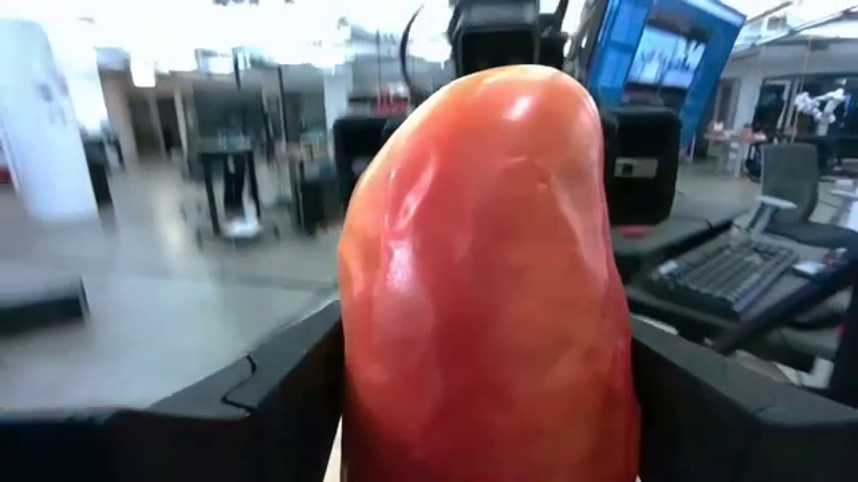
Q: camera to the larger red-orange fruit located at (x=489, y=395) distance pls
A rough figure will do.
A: About 7 cm from the camera.
